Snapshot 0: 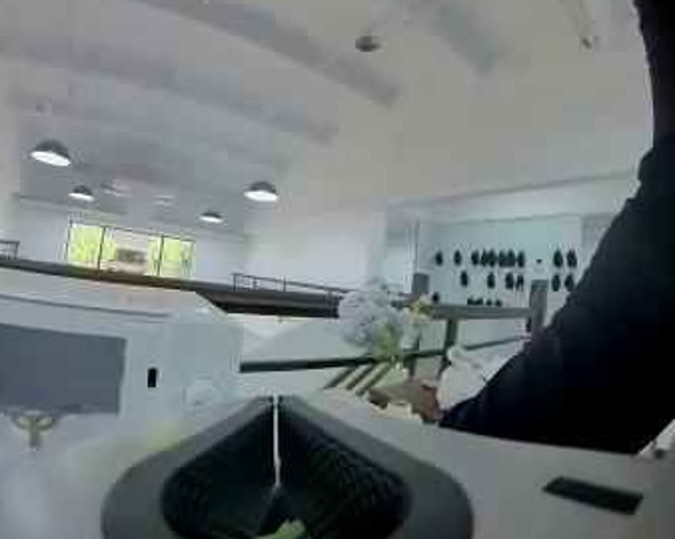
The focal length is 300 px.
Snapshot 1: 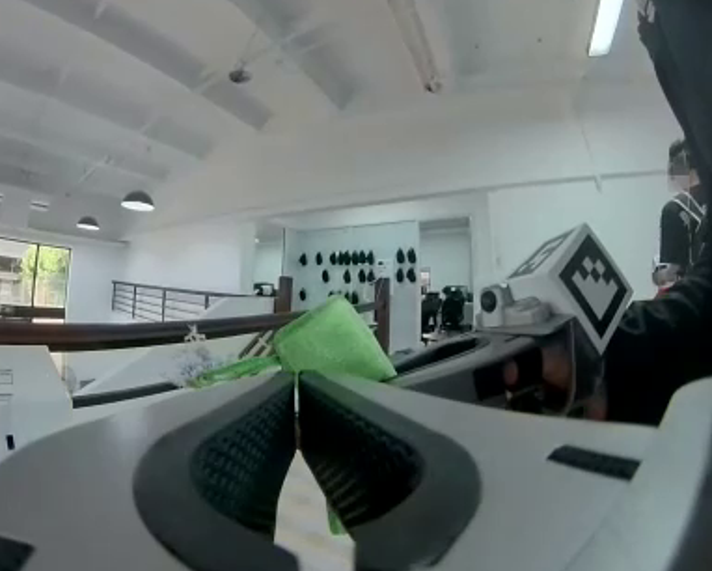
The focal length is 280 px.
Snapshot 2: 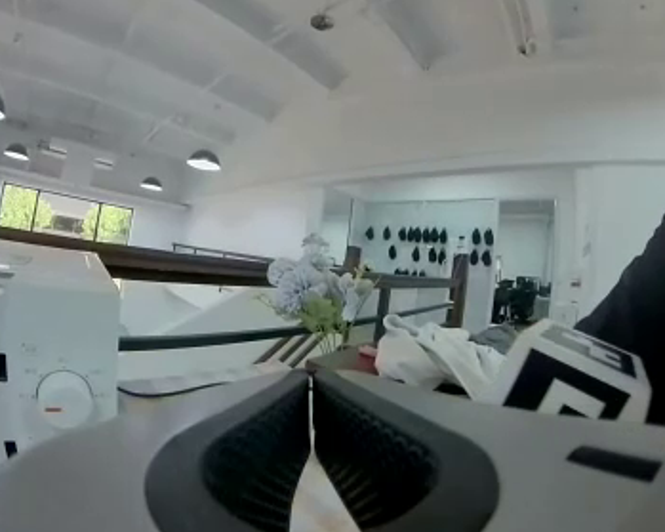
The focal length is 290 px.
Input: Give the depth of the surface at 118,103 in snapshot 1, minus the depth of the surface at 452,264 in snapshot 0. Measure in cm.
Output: -277
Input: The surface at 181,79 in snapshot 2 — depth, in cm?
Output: 332
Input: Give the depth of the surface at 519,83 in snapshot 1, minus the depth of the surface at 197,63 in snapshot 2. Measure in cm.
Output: -58
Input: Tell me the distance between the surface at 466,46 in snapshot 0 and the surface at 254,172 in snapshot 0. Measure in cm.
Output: 443
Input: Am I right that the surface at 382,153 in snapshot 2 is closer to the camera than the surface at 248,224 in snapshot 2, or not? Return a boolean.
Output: True
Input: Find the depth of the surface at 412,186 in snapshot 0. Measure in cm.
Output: 383
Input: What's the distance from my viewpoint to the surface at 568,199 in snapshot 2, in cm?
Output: 339
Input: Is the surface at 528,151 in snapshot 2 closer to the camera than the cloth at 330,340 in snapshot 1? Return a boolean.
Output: False
